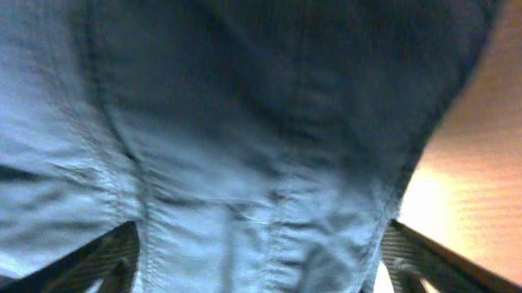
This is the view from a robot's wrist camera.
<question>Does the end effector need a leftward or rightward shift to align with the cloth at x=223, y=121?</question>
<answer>Left.</answer>
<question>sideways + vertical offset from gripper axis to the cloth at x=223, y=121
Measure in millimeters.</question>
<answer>Left: 13mm, up: 37mm.</answer>
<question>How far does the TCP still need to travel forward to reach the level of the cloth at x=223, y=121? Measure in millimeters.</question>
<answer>25mm.</answer>
